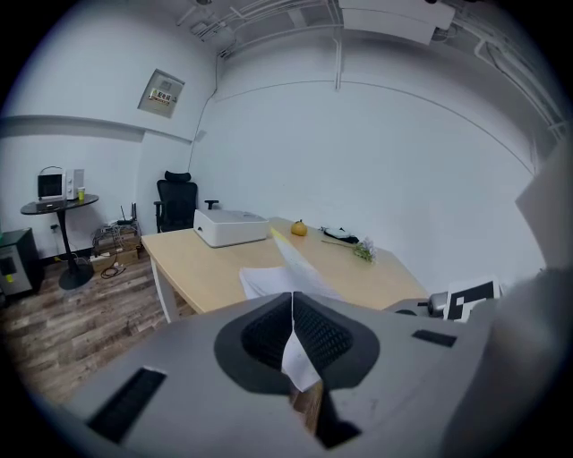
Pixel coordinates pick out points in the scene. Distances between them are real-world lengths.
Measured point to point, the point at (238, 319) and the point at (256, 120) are 163 centimeters apart.
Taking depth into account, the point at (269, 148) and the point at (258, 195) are 45 centimeters apart.
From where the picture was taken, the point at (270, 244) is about 55 centimeters away.
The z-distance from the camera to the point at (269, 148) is 115 centimeters.
